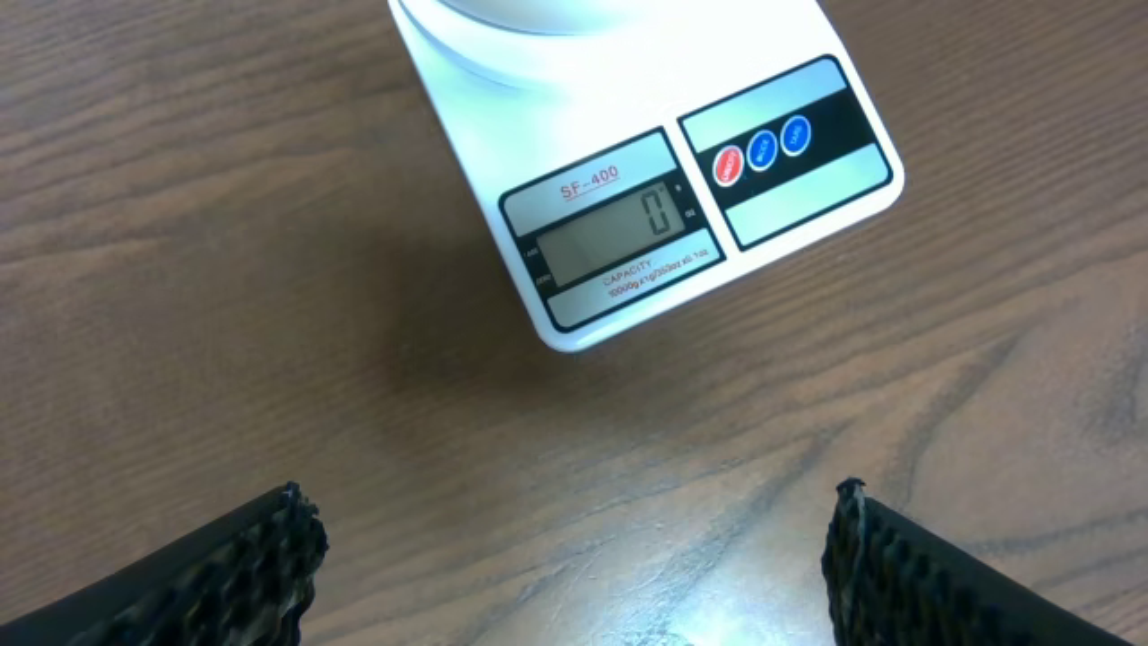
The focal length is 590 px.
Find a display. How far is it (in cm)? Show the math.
Location: (623, 226)
Edges: (547, 262), (673, 205)
Apparent span = sqrt((673 - 547)**2 + (262 - 205)**2) = 138 px
Actual span ~ 5.1 cm
Depth = focal length * actual span / apparent span = 590 * 5.1 / 138 = 21.8 cm
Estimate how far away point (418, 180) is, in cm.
23.4
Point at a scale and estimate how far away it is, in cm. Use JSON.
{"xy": [668, 135], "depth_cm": 21.6}
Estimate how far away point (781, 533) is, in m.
0.208
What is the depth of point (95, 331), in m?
0.223
